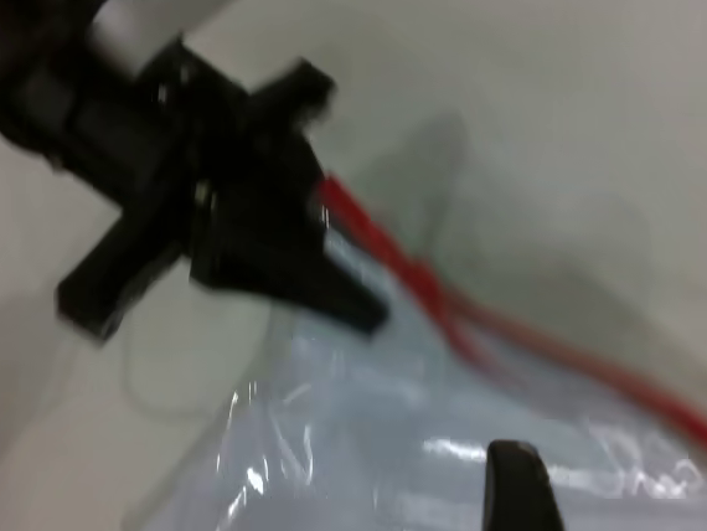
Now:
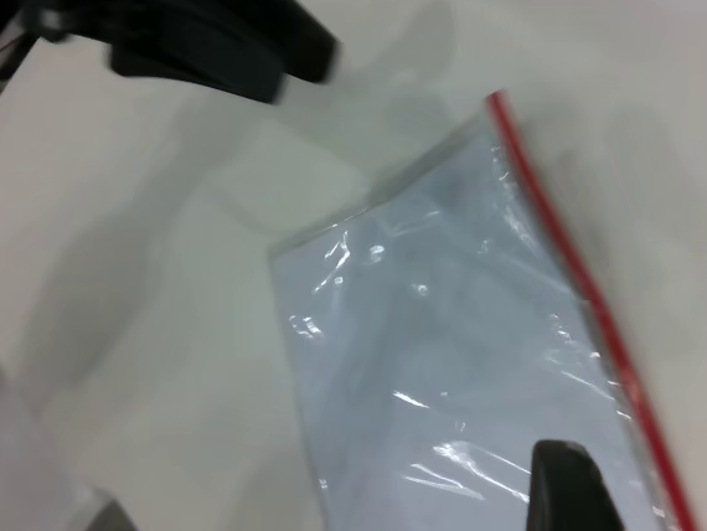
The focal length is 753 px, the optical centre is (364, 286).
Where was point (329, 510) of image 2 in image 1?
out of view
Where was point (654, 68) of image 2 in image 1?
out of view
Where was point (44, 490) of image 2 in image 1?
out of view
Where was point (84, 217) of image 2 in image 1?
out of view
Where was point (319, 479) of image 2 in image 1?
out of view
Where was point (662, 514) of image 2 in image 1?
out of view
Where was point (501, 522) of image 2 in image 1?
out of view
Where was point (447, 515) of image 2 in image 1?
out of view
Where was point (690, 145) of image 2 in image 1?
out of view
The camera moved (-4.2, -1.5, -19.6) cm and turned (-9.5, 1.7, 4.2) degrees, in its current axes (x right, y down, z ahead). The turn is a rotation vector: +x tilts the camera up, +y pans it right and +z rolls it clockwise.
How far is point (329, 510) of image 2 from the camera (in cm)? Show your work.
In image 1: out of view, so can't triangulate
Estimated depth ≈ 52.4 cm
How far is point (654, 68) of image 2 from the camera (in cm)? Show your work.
In image 1: out of view, so can't triangulate
Estimated depth ≈ 48.7 cm
